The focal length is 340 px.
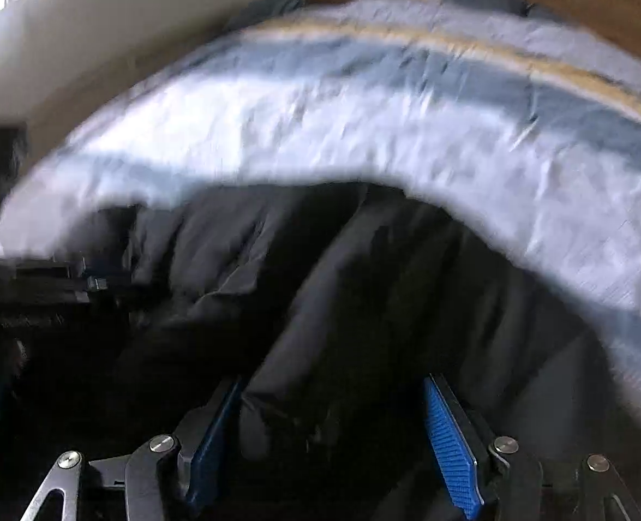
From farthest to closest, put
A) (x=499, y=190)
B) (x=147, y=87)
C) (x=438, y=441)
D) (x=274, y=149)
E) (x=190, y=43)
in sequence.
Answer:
(x=190, y=43) > (x=147, y=87) > (x=274, y=149) > (x=499, y=190) > (x=438, y=441)

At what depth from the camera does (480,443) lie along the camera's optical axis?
0.068 meters

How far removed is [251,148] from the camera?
1.372ft

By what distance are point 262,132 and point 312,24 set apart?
33.74 inches

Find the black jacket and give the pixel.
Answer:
(338, 313)

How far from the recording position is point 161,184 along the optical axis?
1.312ft

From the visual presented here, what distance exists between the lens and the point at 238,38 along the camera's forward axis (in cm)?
94.0

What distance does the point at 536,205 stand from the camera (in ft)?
0.965

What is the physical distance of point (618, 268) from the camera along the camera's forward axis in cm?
22.8

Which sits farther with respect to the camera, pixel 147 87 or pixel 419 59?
pixel 147 87

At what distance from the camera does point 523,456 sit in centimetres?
5.8

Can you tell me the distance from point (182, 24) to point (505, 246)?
1722 mm

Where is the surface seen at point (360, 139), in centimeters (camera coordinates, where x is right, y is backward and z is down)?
(4.9, -40.1, -15.3)

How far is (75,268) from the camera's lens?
0.600 feet

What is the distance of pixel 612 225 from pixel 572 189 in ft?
0.219

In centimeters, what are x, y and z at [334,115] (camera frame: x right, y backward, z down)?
(1.8, -45.6, -21.2)

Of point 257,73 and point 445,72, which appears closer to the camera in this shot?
point 445,72

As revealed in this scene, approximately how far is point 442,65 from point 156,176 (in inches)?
23.37
